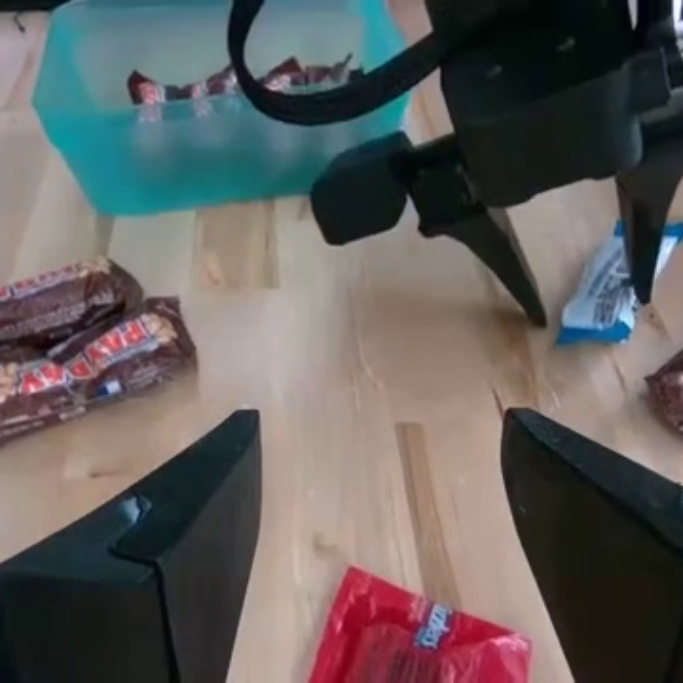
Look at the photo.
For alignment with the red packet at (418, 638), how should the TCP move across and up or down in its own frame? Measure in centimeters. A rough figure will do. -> right by 1 centimetre, down by 10 centimetres
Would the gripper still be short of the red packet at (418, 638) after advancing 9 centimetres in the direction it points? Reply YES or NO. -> NO
